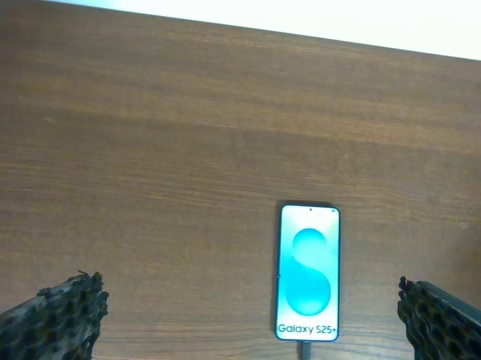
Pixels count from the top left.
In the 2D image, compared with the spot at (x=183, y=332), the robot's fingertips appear higher.
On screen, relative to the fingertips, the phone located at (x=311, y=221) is higher.
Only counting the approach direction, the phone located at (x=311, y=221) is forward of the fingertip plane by 0.268 m.
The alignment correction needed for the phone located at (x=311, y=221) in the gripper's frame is 0.064 m to the right and 0.150 m down.
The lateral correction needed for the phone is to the right.
